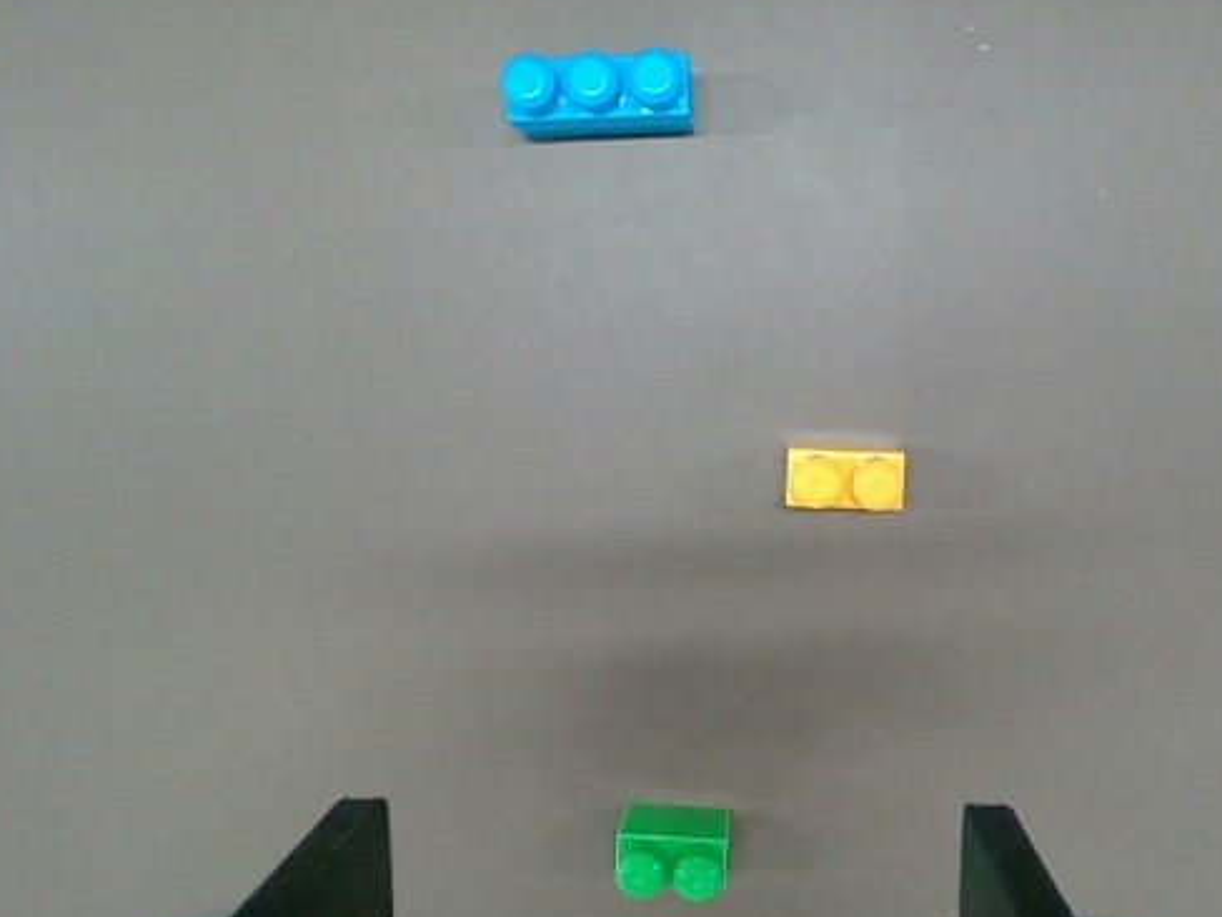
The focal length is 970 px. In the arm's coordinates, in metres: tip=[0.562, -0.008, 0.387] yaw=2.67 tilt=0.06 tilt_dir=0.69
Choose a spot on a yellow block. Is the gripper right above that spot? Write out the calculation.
Yellow block: pixel (825, 479)
Spot straight below the gripper: (741, 467)
Error right in the image ≈ 0.046 m
Error up in the image ≈ -0.001 m
Image right, in the arm's axes = (cos(yaw), sin(yaw)) = (cos(2.67), sin(2.67)) = (-0.891, 0.454)
Image up, in the arm's axes = (-sin(yaw), cos(yaw)) = (-0.454, -0.891)
Move = error right × image right + error up × image up = 0.046 × (-0.891, 0.454) + (-0.001) × (-0.454, -0.891) = (-0.041, 0.022) m
Target = tip + move = (0.562, -0.008) + (-0.041, 0.022) = (0.521, 0.014) m
Length of the move = √((-0.041)² + 0.022²) = 0.047 m
Lined up (within 0.02 m)? 0.047 ≥ 0.02, so no
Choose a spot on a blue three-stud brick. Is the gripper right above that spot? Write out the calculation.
Blue three-stud brick: pixel (587, 96)
Spot straight below the gripper: (741, 467)
Error right in the image ≈ -0.072 m
Error up in the image ≈ 0.196 m
Image right, in the arm's axes = (cos(yaw), sin(yaw)) = (cos(2.67), sin(2.67)) = (-0.891, 0.454)
Image up, in the arm's axes = (-sin(yaw), cos(yaw)) = (-0.454, -0.891)
Move = error right × image right + error up × image up = -0.072 × (-0.891, 0.454) + 0.196 × (-0.454, -0.891) = (-0.025, -0.207) m
Target = tip + move = (0.562, -0.008) + (-0.025, -0.207) = (0.537, -0.215) m
Length of the move = √((-0.025)² + (-0.207)²) = 0.209 m
Lined up (within 0.02 m)? 0.209 ≥ 0.02, so no
